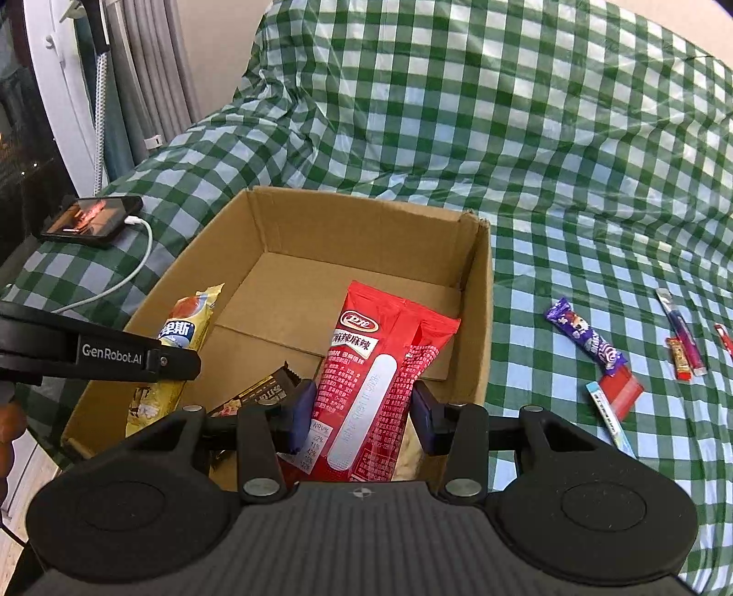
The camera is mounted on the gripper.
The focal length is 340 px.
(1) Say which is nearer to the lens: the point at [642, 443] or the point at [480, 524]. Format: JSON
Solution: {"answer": "point at [480, 524]"}
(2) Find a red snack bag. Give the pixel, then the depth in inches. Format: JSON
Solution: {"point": [371, 367], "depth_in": 5.6}
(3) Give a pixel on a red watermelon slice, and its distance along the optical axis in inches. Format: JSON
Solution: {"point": null, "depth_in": null}
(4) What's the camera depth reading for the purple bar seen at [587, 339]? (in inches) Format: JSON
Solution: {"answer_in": 13.7}
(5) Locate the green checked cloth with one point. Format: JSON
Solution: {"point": [527, 161]}
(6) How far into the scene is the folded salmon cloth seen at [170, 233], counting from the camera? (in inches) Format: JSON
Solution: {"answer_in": null}
